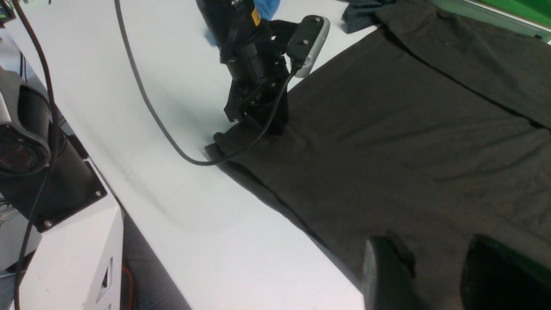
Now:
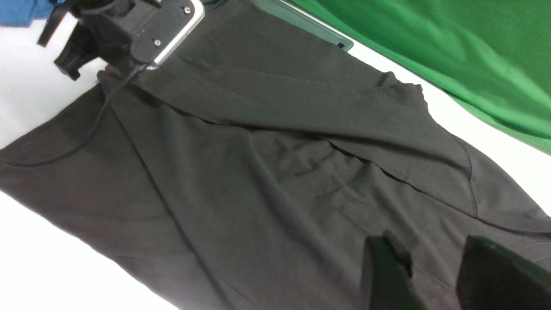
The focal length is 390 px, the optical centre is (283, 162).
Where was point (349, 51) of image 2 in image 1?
[548, 41]
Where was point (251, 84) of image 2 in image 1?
[436, 81]
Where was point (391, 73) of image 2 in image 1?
out of view
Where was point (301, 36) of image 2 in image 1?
[490, 31]
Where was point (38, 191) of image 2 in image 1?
[250, 174]
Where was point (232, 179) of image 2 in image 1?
[419, 171]
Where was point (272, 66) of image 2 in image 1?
[458, 63]
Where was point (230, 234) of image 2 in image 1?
[419, 223]
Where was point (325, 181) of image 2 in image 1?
[526, 178]
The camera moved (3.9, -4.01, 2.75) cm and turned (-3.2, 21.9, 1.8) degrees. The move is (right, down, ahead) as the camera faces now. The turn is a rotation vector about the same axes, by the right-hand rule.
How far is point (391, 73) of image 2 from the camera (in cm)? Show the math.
In image 1: out of view, so can't triangulate
Depth by eye ≈ 65.6 cm
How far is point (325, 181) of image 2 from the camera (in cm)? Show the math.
In image 1: (526, 178)
Lens distortion: small
Corrected for the turn = (526, 178) rotated by (3.2, -21.9, -1.8) degrees = (352, 151)
Disparity in y = 151 − 181 = -30 px
Pixels from centre = 151 − 162 = -11 px
Depth = (focal length × move down − pixels from centre × move ahead) ÷ disparity = (390 × (-4.01) − (-11) × 2.75) ÷ (-30) = (-1563.9 − (-30.25)) ÷ (-30) = -1533.65 ÷ (-30) = 51.1 cm
